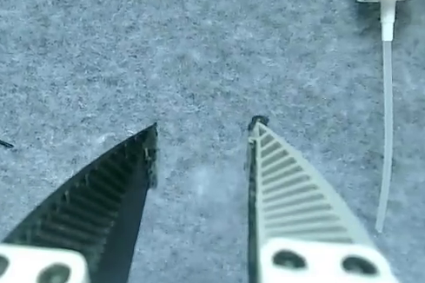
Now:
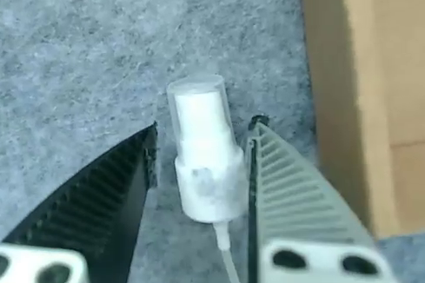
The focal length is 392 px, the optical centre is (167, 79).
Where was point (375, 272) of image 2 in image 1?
on the gripper
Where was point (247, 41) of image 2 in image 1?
out of view
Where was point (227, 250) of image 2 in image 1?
[389, 39]
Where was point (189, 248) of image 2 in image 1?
[342, 61]
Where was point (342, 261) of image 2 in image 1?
on the gripper
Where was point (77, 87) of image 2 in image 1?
out of view
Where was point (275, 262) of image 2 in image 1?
on the gripper
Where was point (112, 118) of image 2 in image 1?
out of view
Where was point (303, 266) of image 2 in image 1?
on the gripper
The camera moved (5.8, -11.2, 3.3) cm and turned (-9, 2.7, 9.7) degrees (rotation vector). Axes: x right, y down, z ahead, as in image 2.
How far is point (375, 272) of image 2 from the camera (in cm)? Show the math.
Same point in image 1: it moves with the camera, so can't triangulate
Depth ≈ 7.3 cm
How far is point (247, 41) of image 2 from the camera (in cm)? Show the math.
Same point in image 1: out of view, so can't triangulate
Depth ≈ 12.2 cm
